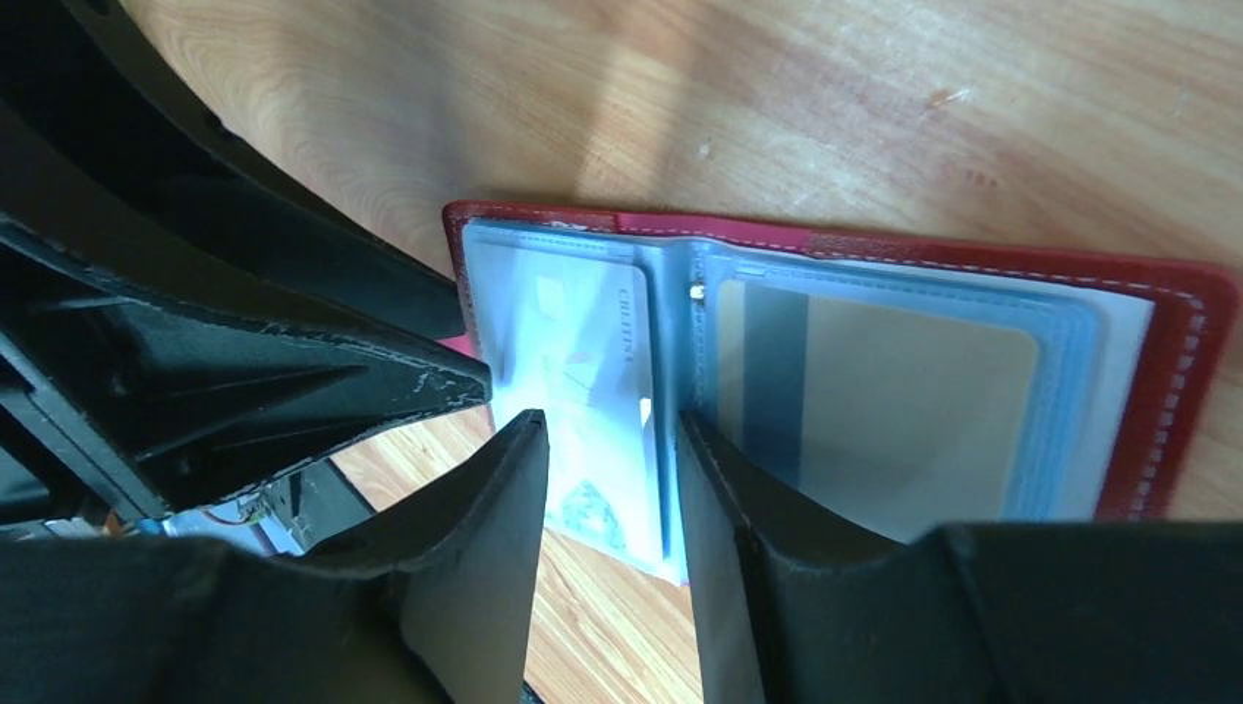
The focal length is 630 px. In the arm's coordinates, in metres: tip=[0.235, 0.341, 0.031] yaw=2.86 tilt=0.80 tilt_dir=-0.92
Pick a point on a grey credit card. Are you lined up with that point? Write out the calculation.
Grey credit card: at (563, 326)
Spot straight below the gripper: (607, 414)
Error right in the picture ≈ -0.013 m
Error up in the picture ≈ 0.020 m
Picture right, in the arm's axes = (cos(yaw), sin(yaw)) = (cos(2.86), sin(2.86)) = (-0.961, 0.278)
Picture up, in the arm's axes = (-sin(yaw), cos(yaw)) = (-0.278, -0.961)
Move = error right × picture right + error up × picture up = -0.013 × (-0.961, 0.278) + 0.020 × (-0.278, -0.961) = (0.007, -0.023) m
Goal = tip + move = (0.235, 0.341) + (0.007, -0.023) = (0.242, 0.318) m
Distance to move = √(0.007² + (-0.023)²) = 0.024 m
Lined up (within 0.02 m)? 0.024 ≥ 0.02, so no
